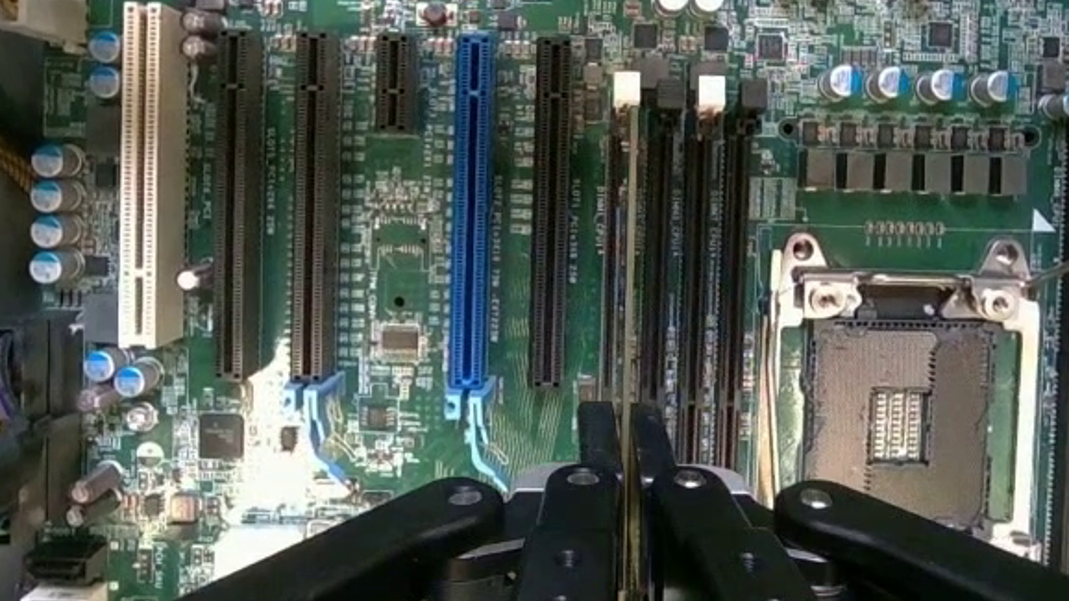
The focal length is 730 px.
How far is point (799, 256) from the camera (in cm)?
19.5
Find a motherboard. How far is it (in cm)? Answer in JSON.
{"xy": [539, 148], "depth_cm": 18.8}
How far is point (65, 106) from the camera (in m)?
0.191
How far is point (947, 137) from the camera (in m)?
0.195
